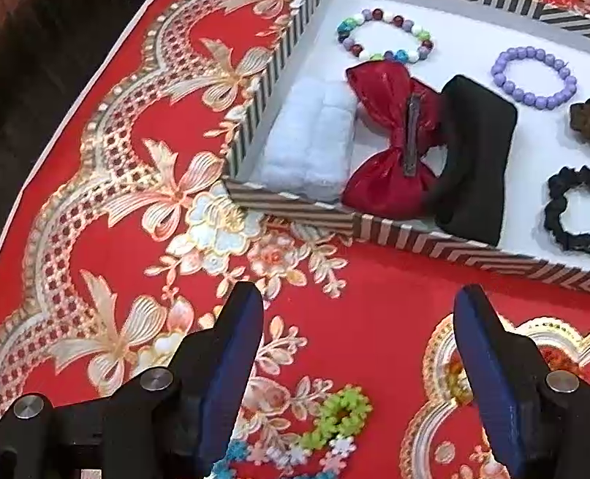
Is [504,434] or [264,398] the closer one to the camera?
[504,434]

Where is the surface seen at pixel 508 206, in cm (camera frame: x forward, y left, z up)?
(26.2, -13.4, 1.9)

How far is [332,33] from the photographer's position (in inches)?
13.01

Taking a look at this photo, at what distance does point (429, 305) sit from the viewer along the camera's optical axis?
0.809ft

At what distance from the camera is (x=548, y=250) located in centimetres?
24.8

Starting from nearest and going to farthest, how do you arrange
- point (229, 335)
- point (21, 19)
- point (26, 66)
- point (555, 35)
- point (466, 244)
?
point (229, 335) → point (466, 244) → point (555, 35) → point (21, 19) → point (26, 66)

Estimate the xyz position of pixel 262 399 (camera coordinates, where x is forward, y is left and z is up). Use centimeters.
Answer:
(23.7, 2.0, -8.8)

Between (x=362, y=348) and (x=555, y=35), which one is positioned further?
(x=555, y=35)

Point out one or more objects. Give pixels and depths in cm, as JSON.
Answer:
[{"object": "striped-rim white tray", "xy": [516, 255], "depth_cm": 21.4}, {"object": "red bow", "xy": [395, 150], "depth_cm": 26.1}]

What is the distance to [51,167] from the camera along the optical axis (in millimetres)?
310

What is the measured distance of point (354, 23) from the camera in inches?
12.90

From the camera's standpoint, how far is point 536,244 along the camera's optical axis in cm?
25.0

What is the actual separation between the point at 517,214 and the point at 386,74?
12.3 cm

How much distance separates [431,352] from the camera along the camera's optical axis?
237 mm

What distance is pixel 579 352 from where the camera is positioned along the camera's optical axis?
8.81 inches

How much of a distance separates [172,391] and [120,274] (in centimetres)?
21.0

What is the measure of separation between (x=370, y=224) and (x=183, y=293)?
0.385 ft

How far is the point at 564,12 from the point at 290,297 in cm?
30.8
